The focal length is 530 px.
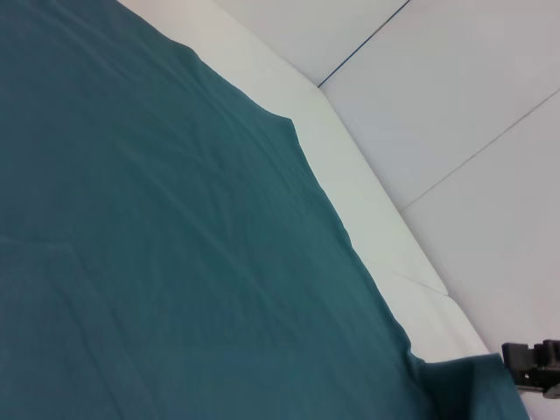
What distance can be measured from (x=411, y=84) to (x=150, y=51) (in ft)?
2.146

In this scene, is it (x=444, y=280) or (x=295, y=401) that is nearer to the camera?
(x=295, y=401)

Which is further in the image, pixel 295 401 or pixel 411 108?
pixel 411 108

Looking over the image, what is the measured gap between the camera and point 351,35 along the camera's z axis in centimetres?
114.4

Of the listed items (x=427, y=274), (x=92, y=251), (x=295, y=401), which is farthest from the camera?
(x=427, y=274)

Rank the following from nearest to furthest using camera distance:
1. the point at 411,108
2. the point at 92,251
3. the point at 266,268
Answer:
the point at 92,251
the point at 266,268
the point at 411,108

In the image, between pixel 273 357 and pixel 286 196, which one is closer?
pixel 273 357

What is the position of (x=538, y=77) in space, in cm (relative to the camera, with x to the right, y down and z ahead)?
(45.5, -23.5, 92.7)

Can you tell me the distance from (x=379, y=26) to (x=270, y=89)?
40.4 cm

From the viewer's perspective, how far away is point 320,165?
2.711 feet

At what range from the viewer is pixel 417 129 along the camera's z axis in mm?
1056

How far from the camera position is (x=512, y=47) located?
3.174ft

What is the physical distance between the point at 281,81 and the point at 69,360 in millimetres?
796

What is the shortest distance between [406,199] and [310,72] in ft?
1.193

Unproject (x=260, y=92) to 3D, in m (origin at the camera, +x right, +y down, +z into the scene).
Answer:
(-0.021, -0.189, 0.829)

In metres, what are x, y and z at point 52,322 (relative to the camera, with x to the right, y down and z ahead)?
(-0.108, 0.053, 0.262)

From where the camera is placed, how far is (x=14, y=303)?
25.3 centimetres

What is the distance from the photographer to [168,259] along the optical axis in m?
0.368

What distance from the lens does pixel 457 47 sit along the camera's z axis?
1038mm

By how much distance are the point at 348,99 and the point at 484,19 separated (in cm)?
30.6

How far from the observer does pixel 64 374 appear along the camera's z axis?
0.819 ft

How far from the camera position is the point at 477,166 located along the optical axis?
962mm

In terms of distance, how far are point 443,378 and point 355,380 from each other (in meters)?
0.132
